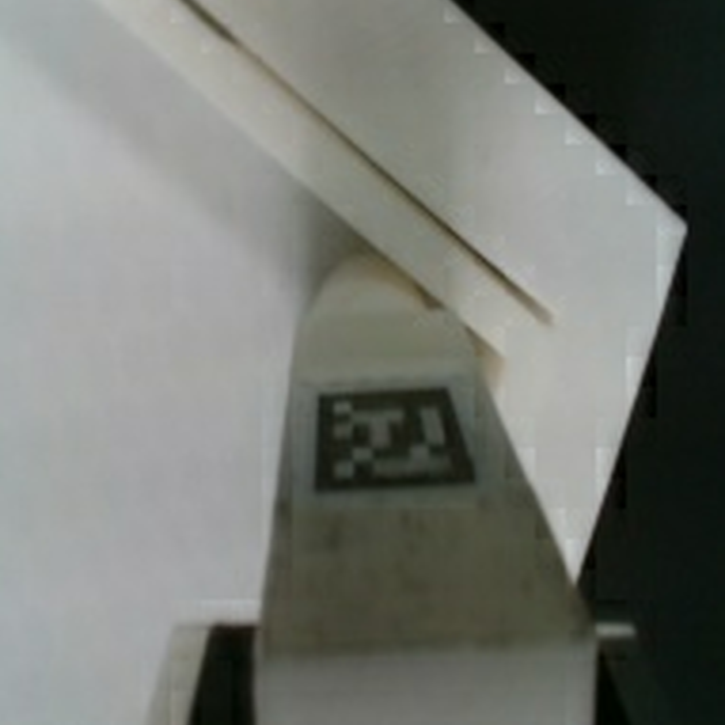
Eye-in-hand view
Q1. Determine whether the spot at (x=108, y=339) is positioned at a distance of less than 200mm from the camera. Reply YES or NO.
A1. YES

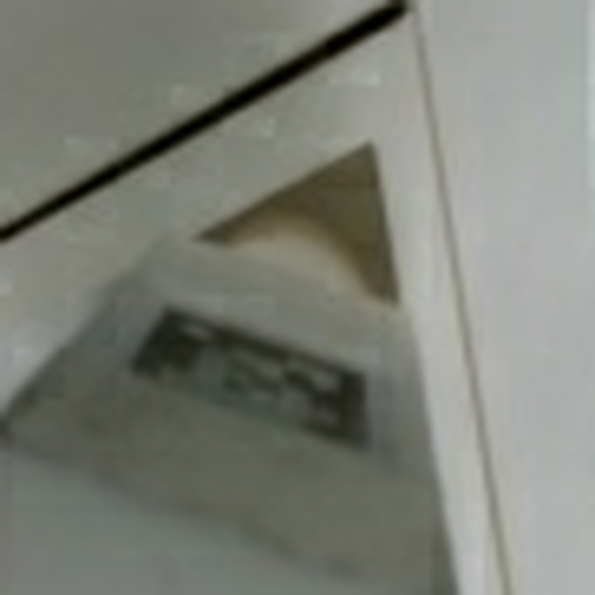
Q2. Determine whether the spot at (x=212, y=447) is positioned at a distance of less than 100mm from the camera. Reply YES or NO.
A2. YES

